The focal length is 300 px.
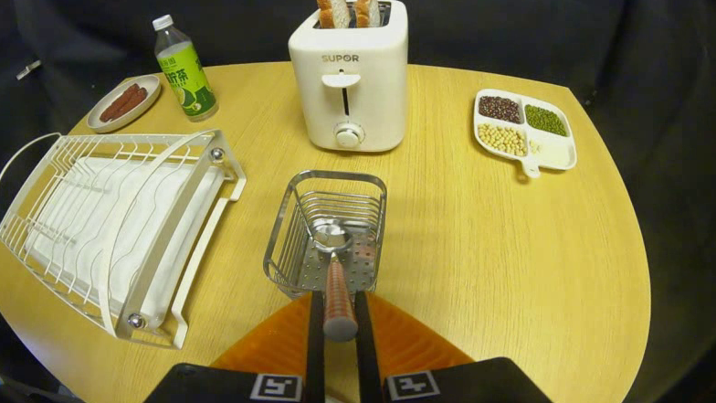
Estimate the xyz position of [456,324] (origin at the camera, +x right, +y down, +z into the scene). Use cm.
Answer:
(8.6, 12.3, 22.9)

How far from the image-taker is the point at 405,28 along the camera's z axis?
0.841 feet

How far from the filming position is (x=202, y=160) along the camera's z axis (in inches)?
10.17

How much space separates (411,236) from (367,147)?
12.9 cm

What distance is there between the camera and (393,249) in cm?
27.9

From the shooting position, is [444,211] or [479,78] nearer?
[444,211]

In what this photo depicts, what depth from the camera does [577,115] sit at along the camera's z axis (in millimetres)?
393

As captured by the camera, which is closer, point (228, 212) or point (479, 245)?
point (479, 245)

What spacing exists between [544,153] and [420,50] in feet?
1.208

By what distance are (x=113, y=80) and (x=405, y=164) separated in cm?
92.9

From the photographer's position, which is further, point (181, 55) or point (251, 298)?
point (181, 55)

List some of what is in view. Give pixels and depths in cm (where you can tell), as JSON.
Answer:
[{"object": "white toaster", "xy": [351, 85], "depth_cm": 25.4}, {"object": "wire basket", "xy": [293, 240]}, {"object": "orange ribbed plate", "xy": [412, 346], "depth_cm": 9.6}, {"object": "white dish rack", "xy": [112, 231], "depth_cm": 15.3}, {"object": "green bottle", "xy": [185, 71], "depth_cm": 33.7}, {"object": "wooden table", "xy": [514, 268], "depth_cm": 25.6}]

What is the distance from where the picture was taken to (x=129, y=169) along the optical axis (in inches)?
13.73

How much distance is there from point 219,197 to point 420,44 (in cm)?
50.3

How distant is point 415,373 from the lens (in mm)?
73

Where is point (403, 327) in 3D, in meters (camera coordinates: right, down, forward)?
(0.019, 0.059, 0.110)

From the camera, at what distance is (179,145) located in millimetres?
214

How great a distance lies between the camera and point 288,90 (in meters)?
0.454
